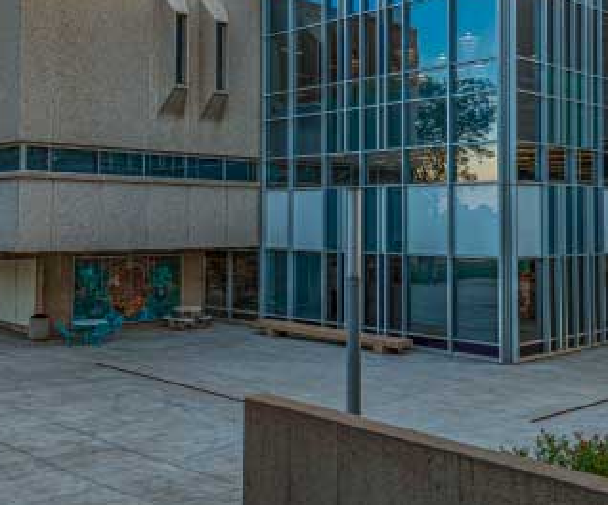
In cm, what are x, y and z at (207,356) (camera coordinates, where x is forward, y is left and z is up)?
(2155, 256, -274)

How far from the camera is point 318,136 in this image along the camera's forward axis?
24.7 meters

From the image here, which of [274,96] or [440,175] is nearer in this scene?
[440,175]

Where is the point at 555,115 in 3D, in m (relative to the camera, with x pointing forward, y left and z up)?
(21.12, -6.94, 3.80)

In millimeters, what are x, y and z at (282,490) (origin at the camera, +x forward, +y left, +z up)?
(7764, 197, -2264)

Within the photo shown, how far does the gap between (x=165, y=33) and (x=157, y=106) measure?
2293 millimetres

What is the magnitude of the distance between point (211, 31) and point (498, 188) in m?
11.0

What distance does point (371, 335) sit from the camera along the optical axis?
22594 mm

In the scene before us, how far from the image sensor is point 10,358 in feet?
71.4

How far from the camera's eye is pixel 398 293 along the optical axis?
73.5 ft

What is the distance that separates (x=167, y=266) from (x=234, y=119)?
5919 mm

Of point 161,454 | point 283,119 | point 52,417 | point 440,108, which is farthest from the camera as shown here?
point 283,119

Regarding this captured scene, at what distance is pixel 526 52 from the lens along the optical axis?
20.3 metres

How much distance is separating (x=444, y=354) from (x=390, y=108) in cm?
712

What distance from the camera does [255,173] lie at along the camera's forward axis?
26734mm

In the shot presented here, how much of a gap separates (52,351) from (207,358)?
4.95m

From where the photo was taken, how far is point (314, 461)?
7.47 m

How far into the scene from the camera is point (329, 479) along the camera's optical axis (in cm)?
734

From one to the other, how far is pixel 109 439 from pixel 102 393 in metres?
3.80

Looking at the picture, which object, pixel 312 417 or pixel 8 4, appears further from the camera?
pixel 8 4

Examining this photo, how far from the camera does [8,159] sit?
73.0ft

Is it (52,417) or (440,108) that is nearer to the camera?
(52,417)

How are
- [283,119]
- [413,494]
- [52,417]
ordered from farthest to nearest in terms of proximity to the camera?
[283,119] > [52,417] > [413,494]
